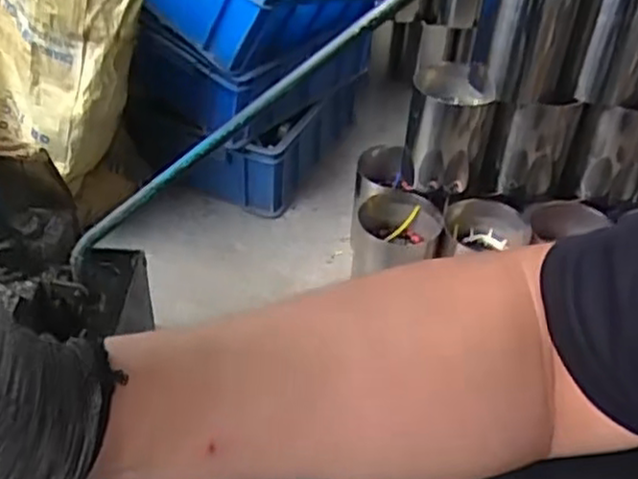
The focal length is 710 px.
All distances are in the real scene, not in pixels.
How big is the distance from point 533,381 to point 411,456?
2.59 inches

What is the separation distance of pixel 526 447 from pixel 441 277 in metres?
0.088

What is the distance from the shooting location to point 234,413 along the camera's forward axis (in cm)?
29.1

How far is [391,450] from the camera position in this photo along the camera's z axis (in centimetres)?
32.2

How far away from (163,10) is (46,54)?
0.766 ft

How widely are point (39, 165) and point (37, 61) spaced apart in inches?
14.04

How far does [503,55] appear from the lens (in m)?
0.970

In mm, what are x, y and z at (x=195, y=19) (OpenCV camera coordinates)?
(-189, -335, 1062)

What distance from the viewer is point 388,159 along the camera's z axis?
126.4 cm

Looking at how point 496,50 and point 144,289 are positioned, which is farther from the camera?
point 496,50

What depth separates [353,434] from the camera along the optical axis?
31.2cm

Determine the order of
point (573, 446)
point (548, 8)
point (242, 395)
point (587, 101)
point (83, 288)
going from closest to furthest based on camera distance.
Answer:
point (242, 395)
point (573, 446)
point (83, 288)
point (548, 8)
point (587, 101)

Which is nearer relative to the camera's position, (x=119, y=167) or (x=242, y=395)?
(x=242, y=395)

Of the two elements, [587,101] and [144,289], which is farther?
[587,101]

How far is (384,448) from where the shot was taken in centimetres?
32.1

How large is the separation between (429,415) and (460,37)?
4.667 feet

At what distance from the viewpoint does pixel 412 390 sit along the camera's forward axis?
0.313 meters

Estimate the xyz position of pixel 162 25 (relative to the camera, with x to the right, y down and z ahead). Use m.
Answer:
(-0.258, -0.353, 1.146)

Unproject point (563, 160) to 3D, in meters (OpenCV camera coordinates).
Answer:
(0.366, -0.119, 1.096)

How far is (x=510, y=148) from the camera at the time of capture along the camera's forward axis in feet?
3.656

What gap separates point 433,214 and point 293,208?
0.307m

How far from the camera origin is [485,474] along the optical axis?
349 mm

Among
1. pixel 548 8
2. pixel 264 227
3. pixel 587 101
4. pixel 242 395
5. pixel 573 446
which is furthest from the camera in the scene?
pixel 264 227
